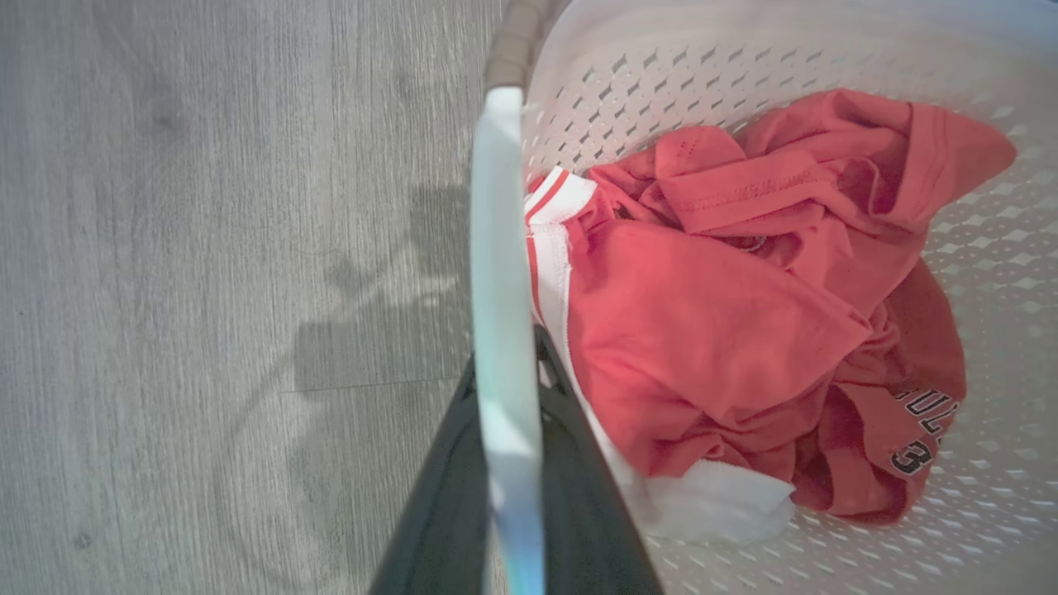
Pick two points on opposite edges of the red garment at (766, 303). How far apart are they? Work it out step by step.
True size ≈ 16.8 cm
Opposite edges: (733, 463), (809, 97)
Size in the image = √((809 − 733)² + (463 − 97)²) = 374 px
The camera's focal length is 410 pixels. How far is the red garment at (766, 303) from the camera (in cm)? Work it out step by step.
Distance = focal length × true size / size in the image = 410 × 16.8 / 374 = 18.4 cm
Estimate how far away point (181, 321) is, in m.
0.225
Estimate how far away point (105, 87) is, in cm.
22.0
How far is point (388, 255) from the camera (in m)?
0.240
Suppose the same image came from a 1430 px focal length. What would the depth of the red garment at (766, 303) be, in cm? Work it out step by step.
Distance = focal length × true size / size in the image = 1430 × 16.8 / 374 = 64.2 cm
